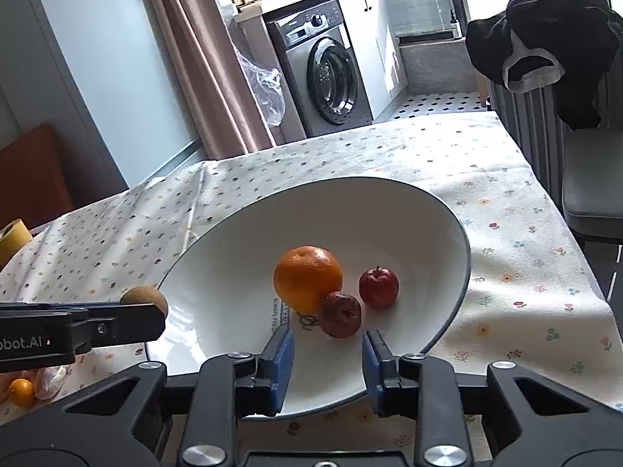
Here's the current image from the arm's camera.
* **farther one between the dark red round fruit near (379, 284) and the white plate:** The white plate.
* **width across the dark red round fruit near (379, 284):** 2 centimetres.
